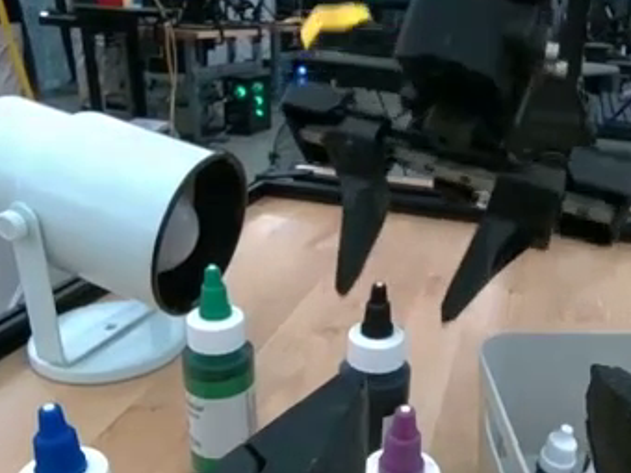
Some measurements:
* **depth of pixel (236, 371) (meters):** 0.295
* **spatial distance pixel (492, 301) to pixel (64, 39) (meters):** 3.621
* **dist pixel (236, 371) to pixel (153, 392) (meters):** 0.132
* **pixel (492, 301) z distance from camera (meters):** 0.525
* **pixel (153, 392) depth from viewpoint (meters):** 0.404
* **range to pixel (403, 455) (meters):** 0.181
